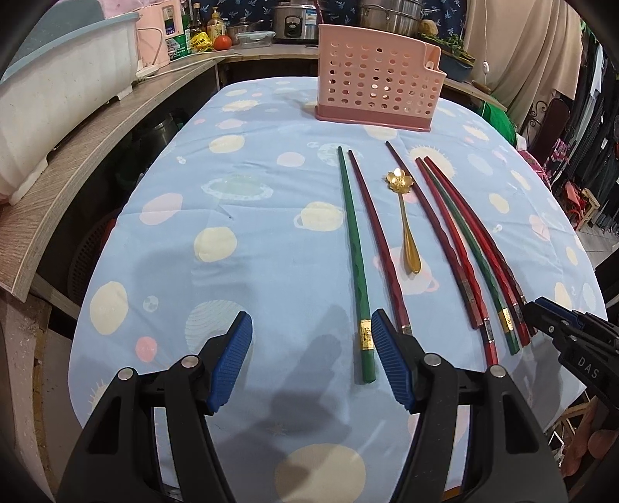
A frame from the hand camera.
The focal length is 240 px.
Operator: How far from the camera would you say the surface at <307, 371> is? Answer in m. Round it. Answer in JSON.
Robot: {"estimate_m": 0.13}
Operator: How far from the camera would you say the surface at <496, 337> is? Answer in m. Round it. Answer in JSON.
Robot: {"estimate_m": 0.13}
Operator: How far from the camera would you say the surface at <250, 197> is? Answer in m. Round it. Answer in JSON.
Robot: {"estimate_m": 0.20}
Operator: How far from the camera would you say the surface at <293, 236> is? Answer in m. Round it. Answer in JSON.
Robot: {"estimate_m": 0.18}
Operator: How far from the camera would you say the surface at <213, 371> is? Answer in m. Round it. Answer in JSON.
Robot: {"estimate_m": 0.07}
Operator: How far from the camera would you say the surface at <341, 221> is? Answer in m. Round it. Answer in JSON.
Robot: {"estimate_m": 0.19}
